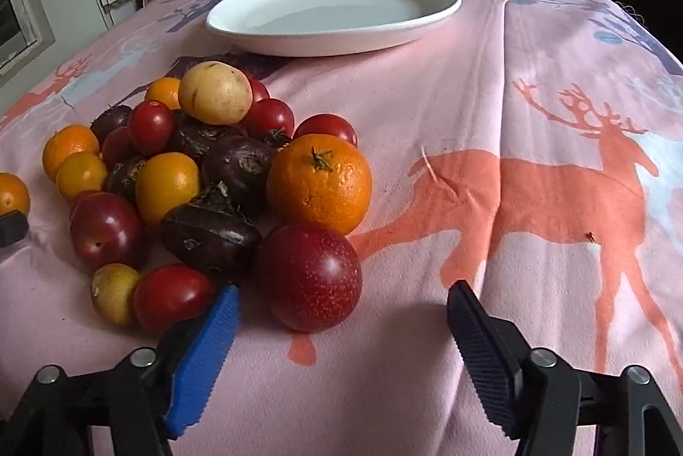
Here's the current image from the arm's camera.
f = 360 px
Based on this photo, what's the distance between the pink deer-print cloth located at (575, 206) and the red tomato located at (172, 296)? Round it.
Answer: 0.18 m
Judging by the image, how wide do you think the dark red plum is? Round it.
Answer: 0.04 m
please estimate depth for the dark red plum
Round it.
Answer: 0.11 m
